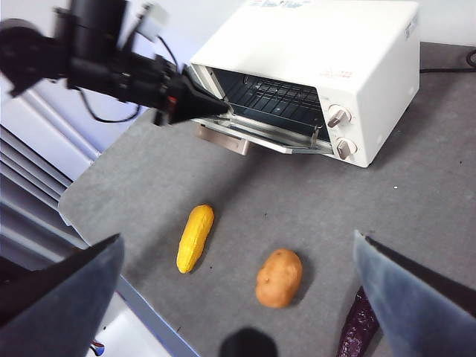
tool tip to the oven, distance please
Measure in m. Reply in plain English.
Answer: My estimate: 0.421 metres.
tool tip to the eggplant, distance please
Measure in m. Reply in plain English.
Answer: My estimate: 0.381 metres.
tool tip to the potato, distance please
Measure in m. Reply in plain English.
Answer: My estimate: 0.383 metres.
